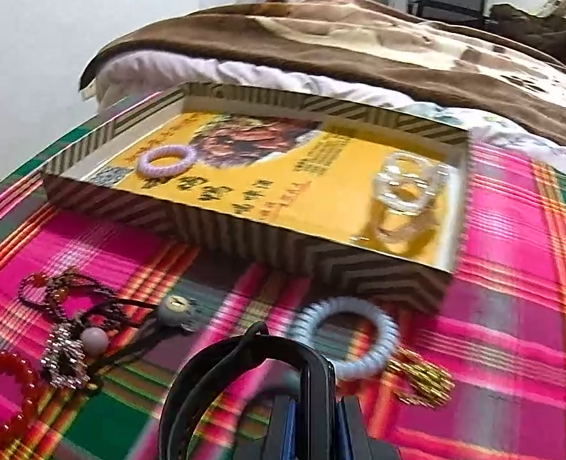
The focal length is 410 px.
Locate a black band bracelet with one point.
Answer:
[216, 386]

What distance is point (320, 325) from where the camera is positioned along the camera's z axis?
0.214 metres

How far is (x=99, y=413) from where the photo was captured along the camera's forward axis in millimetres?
168

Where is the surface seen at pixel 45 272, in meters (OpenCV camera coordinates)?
(-0.166, 0.022, 0.248)

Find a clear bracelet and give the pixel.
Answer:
(404, 195)

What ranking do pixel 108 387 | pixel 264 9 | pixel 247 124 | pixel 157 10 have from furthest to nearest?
pixel 157 10
pixel 264 9
pixel 247 124
pixel 108 387

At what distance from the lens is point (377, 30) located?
3.528 ft

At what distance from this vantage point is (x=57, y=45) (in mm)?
1289

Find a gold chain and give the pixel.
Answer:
(424, 379)

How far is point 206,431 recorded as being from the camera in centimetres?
16.4

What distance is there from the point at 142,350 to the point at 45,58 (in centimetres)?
153.8

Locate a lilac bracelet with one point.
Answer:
[165,162]

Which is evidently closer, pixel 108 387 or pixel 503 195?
pixel 108 387

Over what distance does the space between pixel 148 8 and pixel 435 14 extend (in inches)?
69.90

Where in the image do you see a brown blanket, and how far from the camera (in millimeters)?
[447, 43], 1155 millimeters

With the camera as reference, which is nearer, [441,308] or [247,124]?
[441,308]

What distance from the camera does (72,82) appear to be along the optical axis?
1421mm

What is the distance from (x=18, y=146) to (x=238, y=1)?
1588mm

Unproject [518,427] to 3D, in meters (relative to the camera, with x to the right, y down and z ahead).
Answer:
(0.118, 0.094, 0.159)

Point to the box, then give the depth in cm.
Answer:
(249,241), 24.1 cm

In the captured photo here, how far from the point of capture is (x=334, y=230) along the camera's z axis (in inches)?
10.94

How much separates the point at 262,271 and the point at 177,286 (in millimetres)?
53

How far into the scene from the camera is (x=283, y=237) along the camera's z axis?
0.227 metres
